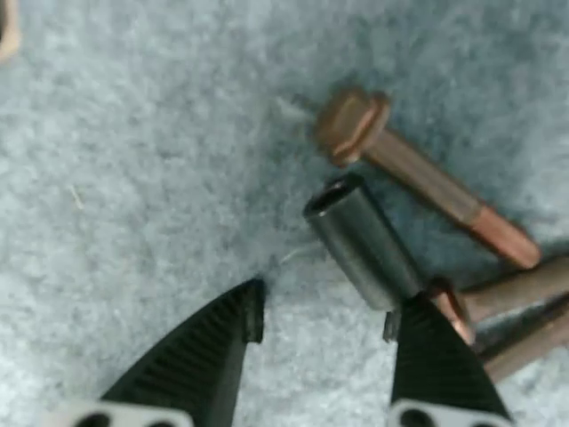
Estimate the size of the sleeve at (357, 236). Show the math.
Actual size ≈ 4.0 cm
Opposite edges: (327, 187), (400, 305)
Size in the image = √((400 - 327)² + (305 - 187)²) = 139 px
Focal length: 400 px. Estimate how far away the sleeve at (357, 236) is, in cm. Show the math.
Depth = focal length · actual size / size in the image = 400 · 4.0 / 139 = 11.5 cm
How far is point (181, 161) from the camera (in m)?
0.106
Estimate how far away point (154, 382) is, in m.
0.084
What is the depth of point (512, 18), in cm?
10.4
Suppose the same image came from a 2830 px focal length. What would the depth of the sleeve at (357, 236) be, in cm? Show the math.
Depth = focal length · actual size / size in the image = 2830 · 4.0 / 139 = 81.4 cm
